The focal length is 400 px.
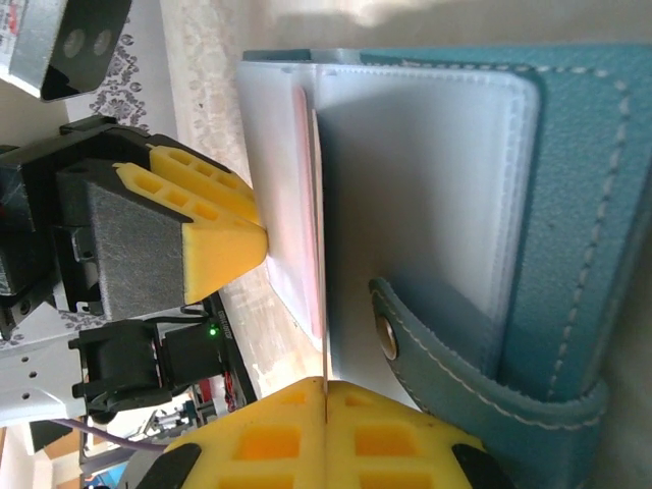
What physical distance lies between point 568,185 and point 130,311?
0.503 ft

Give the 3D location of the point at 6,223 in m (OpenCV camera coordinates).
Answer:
(-0.108, -0.009, 0.134)

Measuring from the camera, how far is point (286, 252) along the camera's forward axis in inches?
5.85

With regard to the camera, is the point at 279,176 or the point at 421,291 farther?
the point at 279,176

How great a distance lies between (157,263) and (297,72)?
84 millimetres

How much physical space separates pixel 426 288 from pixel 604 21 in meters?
0.052

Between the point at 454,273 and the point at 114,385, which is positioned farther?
the point at 114,385

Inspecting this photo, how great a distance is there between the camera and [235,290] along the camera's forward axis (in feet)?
1.179

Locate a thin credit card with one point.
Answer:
(323, 307)

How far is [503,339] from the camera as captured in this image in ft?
0.226

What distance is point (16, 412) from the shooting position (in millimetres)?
351

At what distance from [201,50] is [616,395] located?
0.322 meters

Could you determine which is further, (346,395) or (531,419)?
(346,395)

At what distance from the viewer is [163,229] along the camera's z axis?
5.43 inches

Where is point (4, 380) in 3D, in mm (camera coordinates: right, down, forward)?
(-282, 116, 348)

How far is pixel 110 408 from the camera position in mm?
385

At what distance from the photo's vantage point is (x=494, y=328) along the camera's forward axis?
2.75 inches

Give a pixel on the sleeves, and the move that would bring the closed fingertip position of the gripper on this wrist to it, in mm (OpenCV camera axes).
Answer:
[428, 153], offset (18, -53, -21)

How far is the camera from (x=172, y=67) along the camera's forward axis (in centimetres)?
46.6
